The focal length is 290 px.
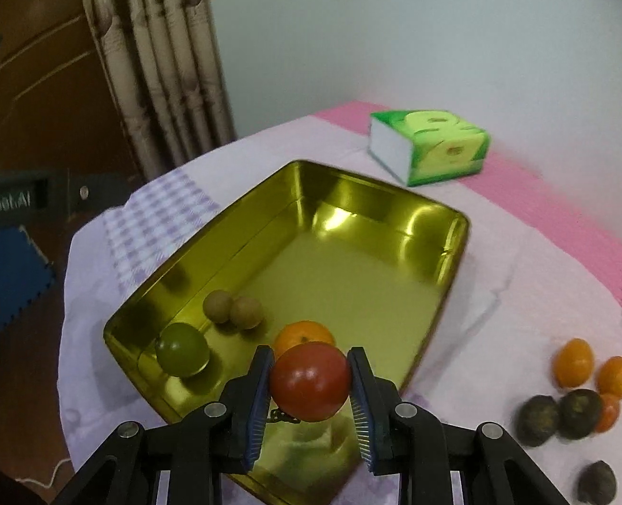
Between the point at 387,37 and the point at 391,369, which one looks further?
the point at 387,37

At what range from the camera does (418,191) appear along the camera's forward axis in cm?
31.6

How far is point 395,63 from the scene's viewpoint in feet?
1.459

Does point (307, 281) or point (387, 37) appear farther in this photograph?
point (387, 37)

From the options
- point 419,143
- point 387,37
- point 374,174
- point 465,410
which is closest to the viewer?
point 465,410

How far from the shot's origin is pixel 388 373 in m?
0.175

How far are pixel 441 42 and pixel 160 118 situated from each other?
898 millimetres

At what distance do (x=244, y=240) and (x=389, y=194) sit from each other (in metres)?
0.133

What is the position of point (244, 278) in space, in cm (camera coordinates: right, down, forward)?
(-5.4, 2.1, 23.7)

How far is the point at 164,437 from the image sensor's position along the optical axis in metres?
0.063

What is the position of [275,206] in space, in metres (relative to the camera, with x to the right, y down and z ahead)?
(-0.034, -0.044, 0.278)

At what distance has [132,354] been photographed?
0.591 feet

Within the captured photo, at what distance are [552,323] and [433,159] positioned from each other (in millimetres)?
211

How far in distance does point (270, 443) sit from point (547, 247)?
0.324 meters

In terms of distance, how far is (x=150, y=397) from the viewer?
131mm

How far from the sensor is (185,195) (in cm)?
33.8

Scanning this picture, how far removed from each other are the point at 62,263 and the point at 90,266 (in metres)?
1.069

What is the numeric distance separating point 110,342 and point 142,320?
33 mm

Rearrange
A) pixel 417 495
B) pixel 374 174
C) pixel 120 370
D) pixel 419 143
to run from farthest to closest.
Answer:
pixel 374 174, pixel 419 143, pixel 120 370, pixel 417 495

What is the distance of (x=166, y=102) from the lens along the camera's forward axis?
84.8 cm

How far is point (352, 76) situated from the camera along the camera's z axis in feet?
1.765

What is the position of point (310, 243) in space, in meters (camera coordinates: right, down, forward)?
(0.000, -0.008, 0.260)

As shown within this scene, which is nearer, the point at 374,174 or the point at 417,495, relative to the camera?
the point at 417,495
